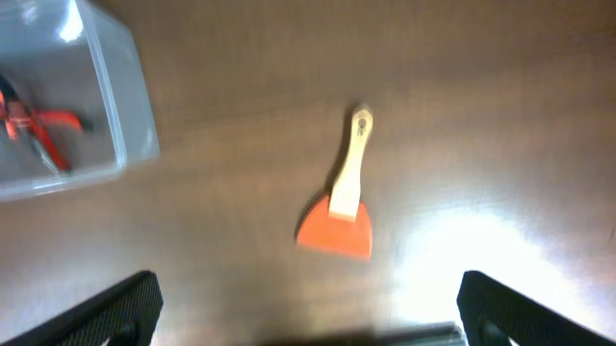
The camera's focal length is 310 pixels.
**Question:** Relative to my gripper, is the orange scraper near (x=334, y=232) on the left or the right?
**Answer:** Right.

**Question:** Please estimate how far the orange scraper near (x=334, y=232) lies ahead of the gripper tips along its pointing axis. Give it in centimeters. Roughly is fine.
**Answer:** About 27 centimeters.

